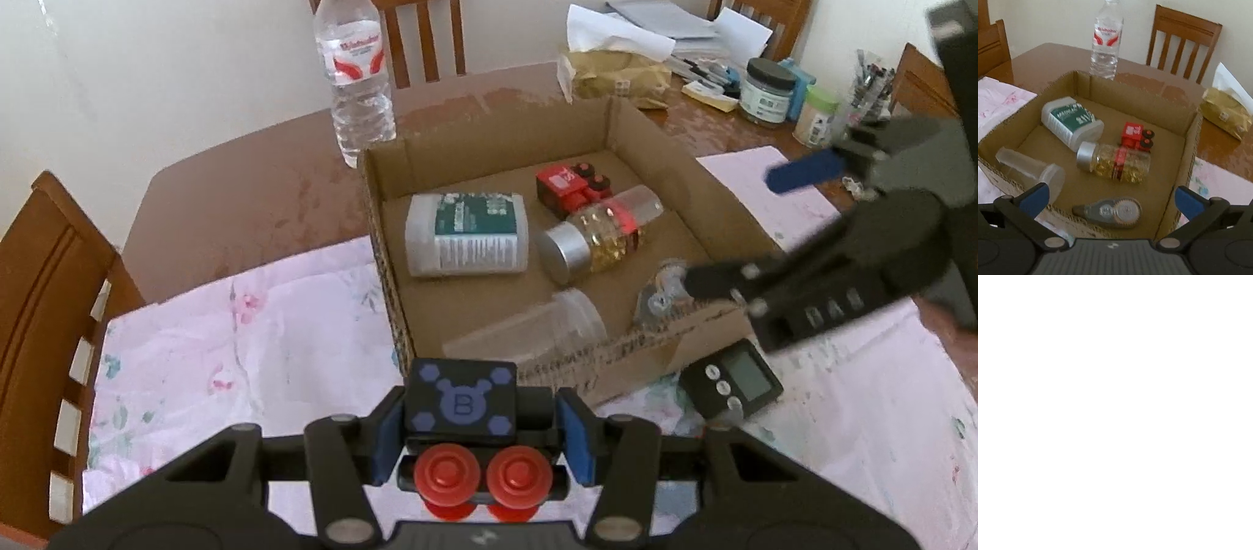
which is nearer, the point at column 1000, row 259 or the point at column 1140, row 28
point at column 1000, row 259
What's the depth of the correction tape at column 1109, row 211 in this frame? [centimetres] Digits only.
22.9
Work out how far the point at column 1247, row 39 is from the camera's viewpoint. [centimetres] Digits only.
82.9
